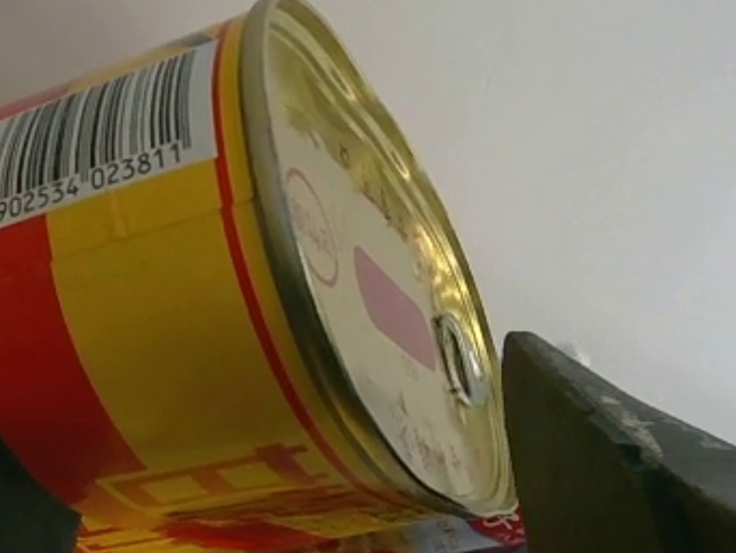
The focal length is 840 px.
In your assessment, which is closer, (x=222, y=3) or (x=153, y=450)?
(x=153, y=450)

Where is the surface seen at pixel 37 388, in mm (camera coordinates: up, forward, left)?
(-13, 99, 40)

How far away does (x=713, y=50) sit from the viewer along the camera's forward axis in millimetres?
333

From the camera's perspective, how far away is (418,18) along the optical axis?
315 millimetres

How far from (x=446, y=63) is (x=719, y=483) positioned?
26.4cm

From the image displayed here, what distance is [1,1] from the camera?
11.79 inches

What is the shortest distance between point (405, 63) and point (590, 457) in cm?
24.6

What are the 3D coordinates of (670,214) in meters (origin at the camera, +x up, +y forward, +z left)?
(0.028, 0.384, -0.134)

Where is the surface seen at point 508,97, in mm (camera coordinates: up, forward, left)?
(72, 340, -56)

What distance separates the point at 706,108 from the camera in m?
0.35

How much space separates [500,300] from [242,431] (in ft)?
1.06

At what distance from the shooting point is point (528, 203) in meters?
0.38

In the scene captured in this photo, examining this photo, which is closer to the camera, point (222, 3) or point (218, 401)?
point (218, 401)

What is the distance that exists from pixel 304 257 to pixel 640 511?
4.4 centimetres

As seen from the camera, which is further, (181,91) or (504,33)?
(504,33)

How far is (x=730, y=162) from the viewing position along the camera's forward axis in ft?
1.20

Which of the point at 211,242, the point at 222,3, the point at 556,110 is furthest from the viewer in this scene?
the point at 556,110

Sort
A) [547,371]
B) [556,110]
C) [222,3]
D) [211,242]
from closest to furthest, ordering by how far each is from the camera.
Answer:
[211,242]
[547,371]
[222,3]
[556,110]

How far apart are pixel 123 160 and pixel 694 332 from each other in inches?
15.38

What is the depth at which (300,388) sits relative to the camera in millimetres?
96

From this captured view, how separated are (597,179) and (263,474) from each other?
11.45 inches

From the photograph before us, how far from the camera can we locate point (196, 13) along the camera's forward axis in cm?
31.1

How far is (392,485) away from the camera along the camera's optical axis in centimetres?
11.2
